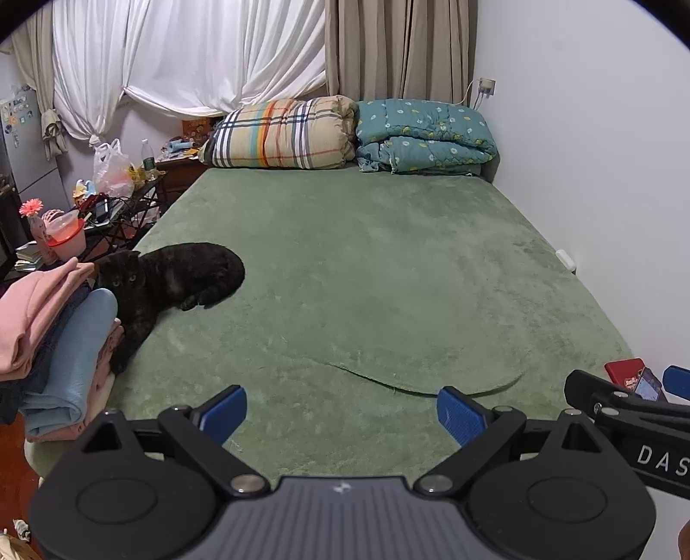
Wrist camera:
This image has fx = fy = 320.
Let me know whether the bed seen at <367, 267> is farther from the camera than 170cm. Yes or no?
no
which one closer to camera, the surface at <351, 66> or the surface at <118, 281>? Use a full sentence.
Comparing the surface at <351, 66> with the surface at <118, 281>, the nearer to the camera is the surface at <118, 281>.
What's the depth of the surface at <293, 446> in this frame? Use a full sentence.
The range from the camera to the surface at <293, 446> is 44.8cm.
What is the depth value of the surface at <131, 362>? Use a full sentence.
Measured from the camera, the surface at <131, 362> is 54.6cm away.
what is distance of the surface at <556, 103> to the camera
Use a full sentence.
The depth at the surface at <556, 103> is 79.2cm.
